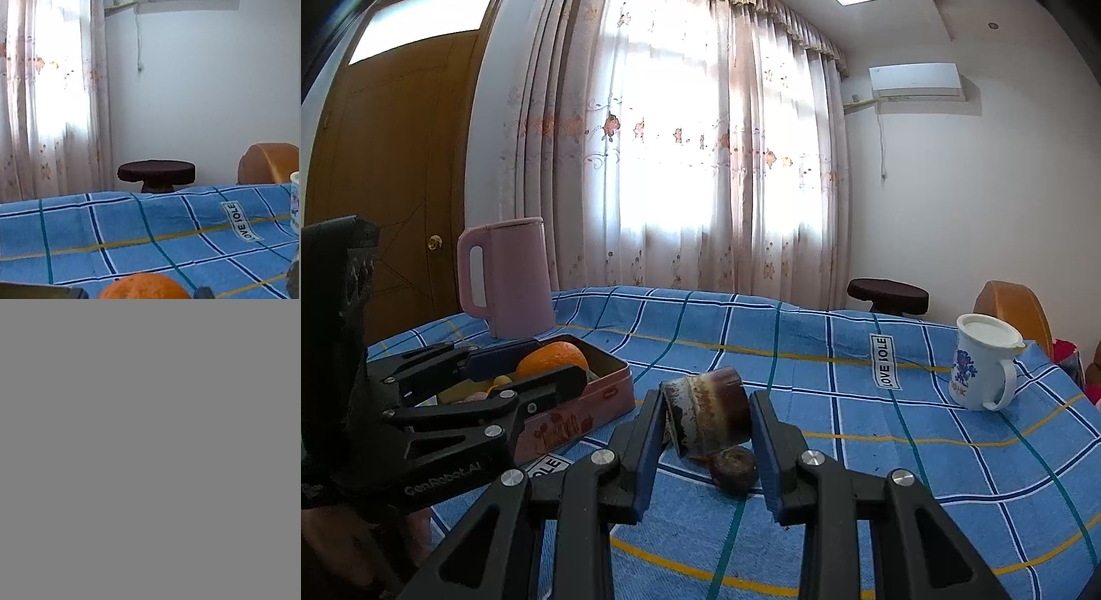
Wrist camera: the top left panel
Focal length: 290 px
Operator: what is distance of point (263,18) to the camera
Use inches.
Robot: It's about 93.4 inches away.
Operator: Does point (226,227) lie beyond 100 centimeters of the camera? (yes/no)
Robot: No
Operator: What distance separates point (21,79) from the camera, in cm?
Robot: Looks like 146.8 centimeters.
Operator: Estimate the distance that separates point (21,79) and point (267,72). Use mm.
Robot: About 2005 millimeters, straight-line.
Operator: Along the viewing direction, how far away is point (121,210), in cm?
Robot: Its depth is about 43.7 centimeters.
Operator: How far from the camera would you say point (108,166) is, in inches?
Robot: Roughly 100.2 inches from the viewpoint.
